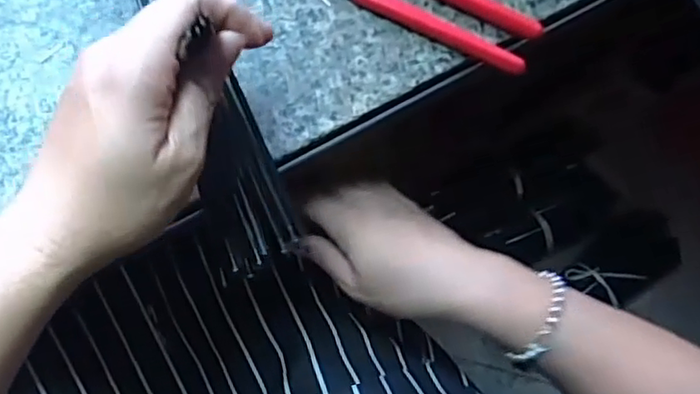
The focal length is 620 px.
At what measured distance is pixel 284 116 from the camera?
345mm

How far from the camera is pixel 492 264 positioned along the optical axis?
1.277 ft

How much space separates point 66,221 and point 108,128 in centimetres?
3.7

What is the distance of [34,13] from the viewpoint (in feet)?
1.085

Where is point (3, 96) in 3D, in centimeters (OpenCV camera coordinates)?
(-19.1, -5.5, 31.7)

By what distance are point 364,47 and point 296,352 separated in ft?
0.719

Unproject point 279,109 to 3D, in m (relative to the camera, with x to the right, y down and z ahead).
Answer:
(-0.041, -0.049, 0.345)

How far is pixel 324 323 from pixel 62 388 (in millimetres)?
195

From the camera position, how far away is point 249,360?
0.459 meters

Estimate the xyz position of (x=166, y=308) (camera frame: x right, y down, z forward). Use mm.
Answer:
(-148, 89, 487)

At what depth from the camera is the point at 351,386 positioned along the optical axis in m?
0.443

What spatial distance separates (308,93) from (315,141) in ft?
0.093

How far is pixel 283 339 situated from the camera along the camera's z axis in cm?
45.2

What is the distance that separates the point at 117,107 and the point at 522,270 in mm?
262

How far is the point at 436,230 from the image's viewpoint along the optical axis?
1.313ft

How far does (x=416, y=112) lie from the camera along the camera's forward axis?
102.6 cm

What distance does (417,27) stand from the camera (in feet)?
1.213
